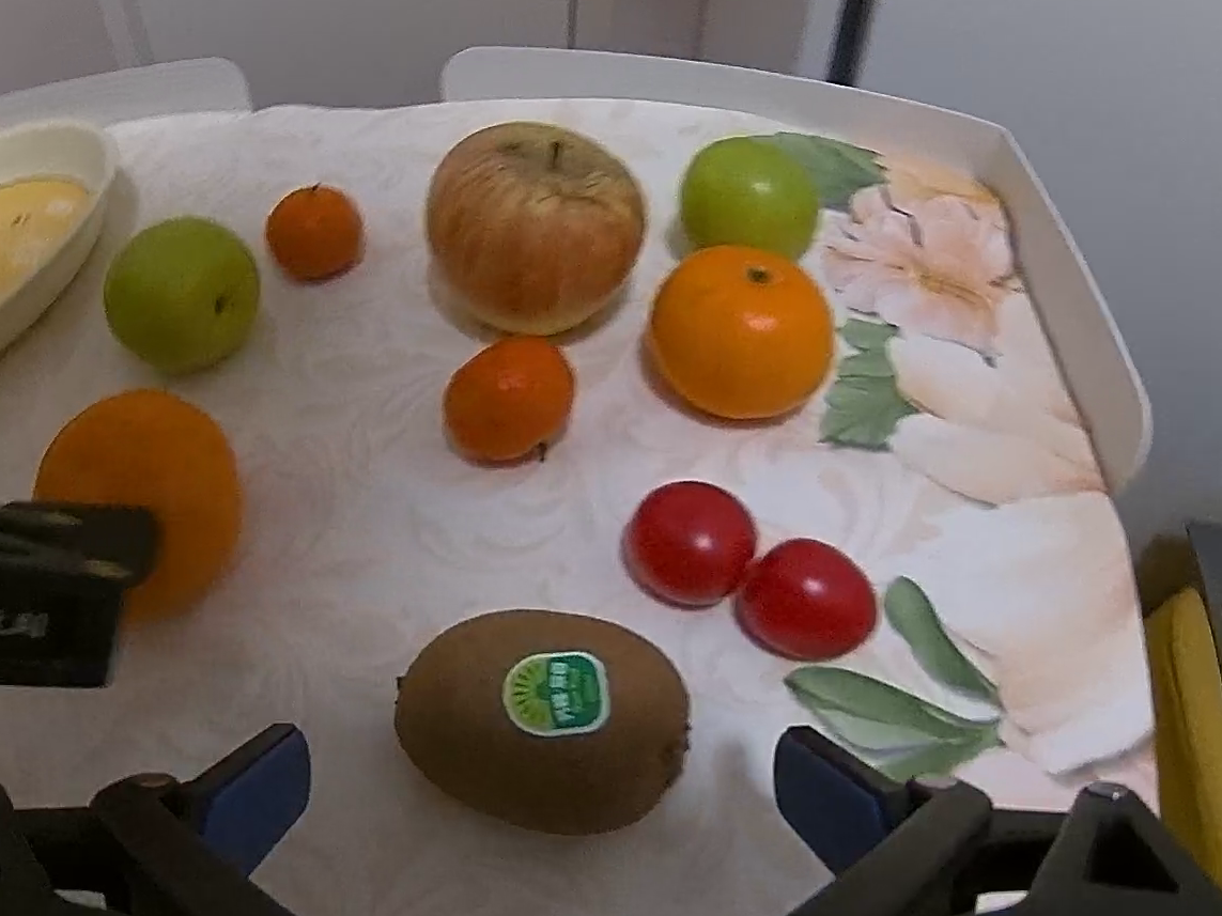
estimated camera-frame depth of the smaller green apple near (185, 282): 22 centimetres
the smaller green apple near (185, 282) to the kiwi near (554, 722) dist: 18 centimetres
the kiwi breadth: 6 centimetres
